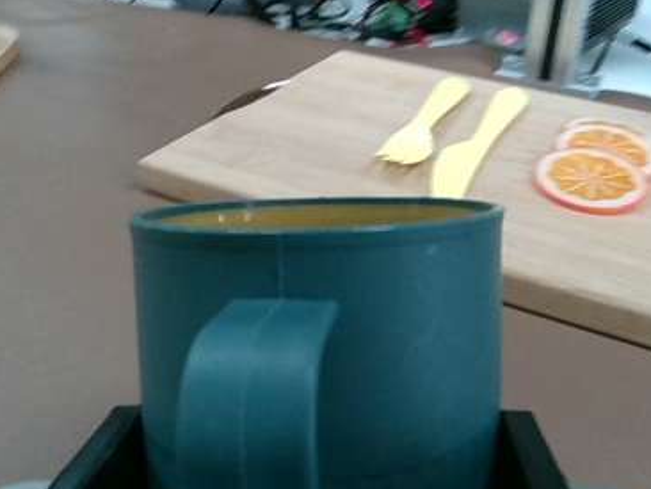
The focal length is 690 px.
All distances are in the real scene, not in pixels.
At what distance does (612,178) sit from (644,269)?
0.247 ft

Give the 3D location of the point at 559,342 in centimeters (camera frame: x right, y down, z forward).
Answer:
(9.5, 4.0, 27.7)

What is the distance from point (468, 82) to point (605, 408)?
0.983 ft

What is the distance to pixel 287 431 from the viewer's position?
9.6 cm

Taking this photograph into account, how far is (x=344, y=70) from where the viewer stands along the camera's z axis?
50.4cm

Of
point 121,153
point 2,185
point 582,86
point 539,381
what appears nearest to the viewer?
point 539,381

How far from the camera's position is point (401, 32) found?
0.665m

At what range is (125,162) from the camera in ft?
1.327

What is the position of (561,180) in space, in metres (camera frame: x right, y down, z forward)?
(0.123, -0.034, 0.352)

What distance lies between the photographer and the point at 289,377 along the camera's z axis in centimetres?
9.7

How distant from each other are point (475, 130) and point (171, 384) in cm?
32.6

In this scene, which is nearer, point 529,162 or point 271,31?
point 529,162

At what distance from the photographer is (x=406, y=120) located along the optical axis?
42.7 cm

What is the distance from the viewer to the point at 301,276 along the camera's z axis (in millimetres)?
109

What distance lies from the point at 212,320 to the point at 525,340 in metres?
0.198

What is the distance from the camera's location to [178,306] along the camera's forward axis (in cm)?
12.0

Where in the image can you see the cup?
(319, 386)

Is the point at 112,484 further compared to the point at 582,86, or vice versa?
the point at 582,86
